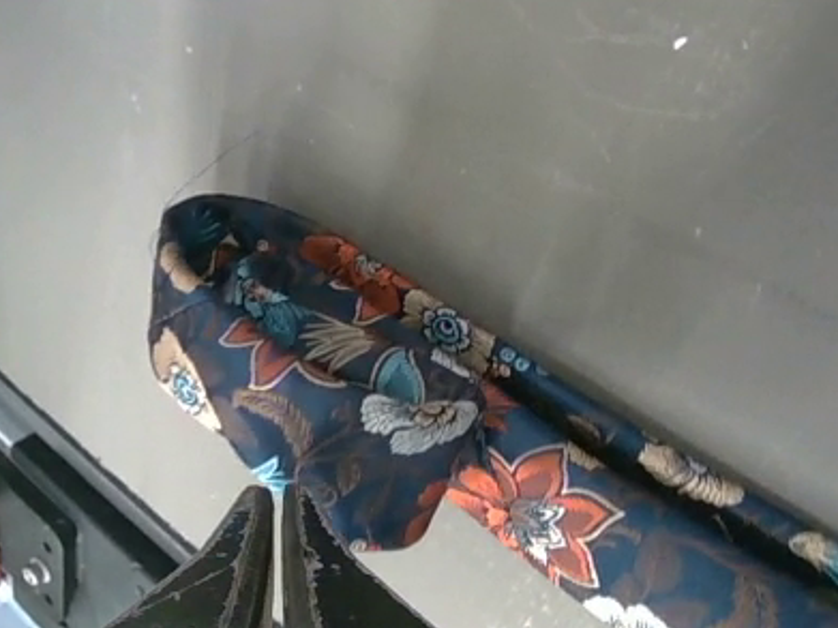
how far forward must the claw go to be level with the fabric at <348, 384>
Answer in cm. 1.5
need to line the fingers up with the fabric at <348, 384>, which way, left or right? right
